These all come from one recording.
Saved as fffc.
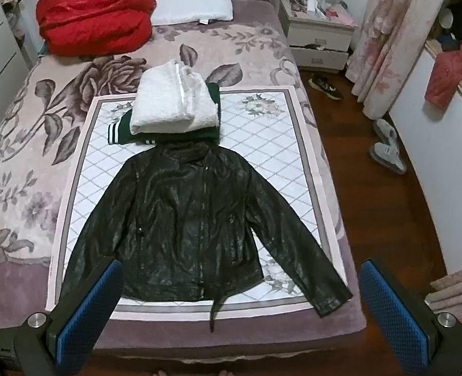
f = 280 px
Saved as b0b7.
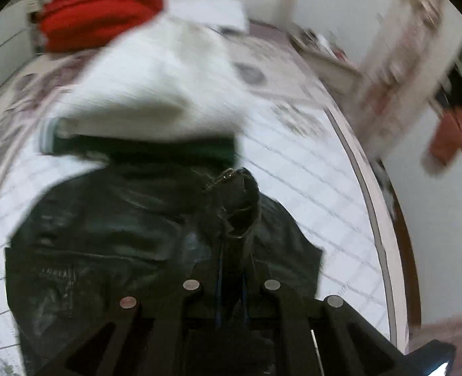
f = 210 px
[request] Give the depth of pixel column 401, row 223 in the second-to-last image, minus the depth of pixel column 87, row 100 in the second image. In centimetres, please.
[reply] 125.2 cm
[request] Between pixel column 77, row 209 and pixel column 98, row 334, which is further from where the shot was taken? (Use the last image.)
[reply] pixel column 77, row 209
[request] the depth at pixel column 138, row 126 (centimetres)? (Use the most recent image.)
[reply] 28.8 cm
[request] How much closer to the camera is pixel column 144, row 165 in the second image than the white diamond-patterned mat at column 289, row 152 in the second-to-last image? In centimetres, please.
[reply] 77.6 cm
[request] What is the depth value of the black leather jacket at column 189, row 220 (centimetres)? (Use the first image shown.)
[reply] 93.9 cm
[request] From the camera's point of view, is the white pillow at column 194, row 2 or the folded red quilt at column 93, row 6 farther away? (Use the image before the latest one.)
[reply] the white pillow
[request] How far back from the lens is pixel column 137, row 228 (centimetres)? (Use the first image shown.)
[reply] 92.1 cm
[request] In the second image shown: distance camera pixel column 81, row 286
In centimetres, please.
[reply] 20.7 cm
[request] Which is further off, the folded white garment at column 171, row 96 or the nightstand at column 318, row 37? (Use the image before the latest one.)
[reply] the nightstand
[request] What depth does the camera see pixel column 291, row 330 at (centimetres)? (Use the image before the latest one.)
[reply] 77.1 cm
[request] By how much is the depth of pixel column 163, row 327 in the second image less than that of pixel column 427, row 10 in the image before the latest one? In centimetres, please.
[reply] 102.6 cm
